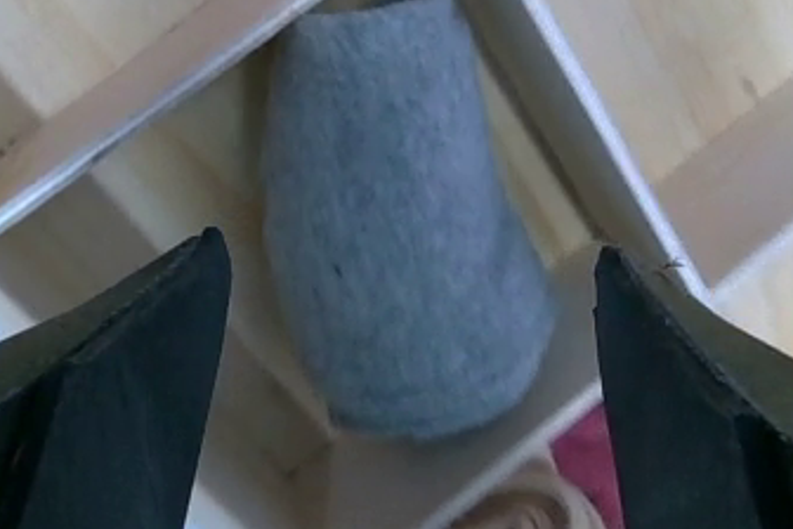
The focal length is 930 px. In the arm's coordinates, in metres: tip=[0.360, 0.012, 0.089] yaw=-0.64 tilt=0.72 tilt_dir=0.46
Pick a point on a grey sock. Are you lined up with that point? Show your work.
Grey sock: at (397, 213)
Spot straight below the gripper: (373, 223)
Offset right in the image ≈ 0.004 m
Offset up in the image ≈ 0.002 m
Image right, in the arm's axes = (cos(yaw), sin(yaw)) = (cos(-0.64), sin(-0.64)) = (0.802, -0.597)
Image up, in the arm's axes = (-sin(yaw), cos(yaw)) = (0.597, 0.802)
Move = offset right × image right + offset up × image up = 0.004 × (0.802, -0.597) + 0.002 × (0.597, 0.802) = (0.004, -0.001) m
Target = tip + move = (0.360, 0.012) + (0.004, -0.001) = (0.364, 0.011) m
Distance to move = √(0.004² + (-0.001)²) = 0.004 m
Lined up (within 0.02 m)? 0.004 < 0.02, so yes
